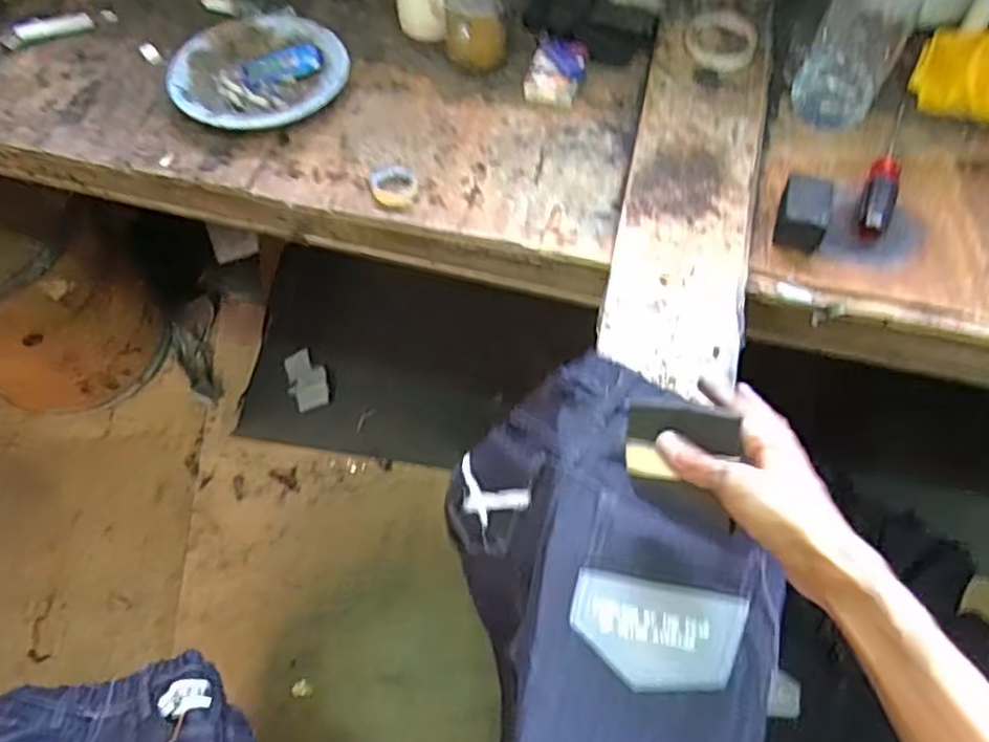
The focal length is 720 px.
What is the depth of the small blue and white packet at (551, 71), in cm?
84.8
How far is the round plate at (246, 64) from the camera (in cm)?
83.6
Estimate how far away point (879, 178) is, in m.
0.753
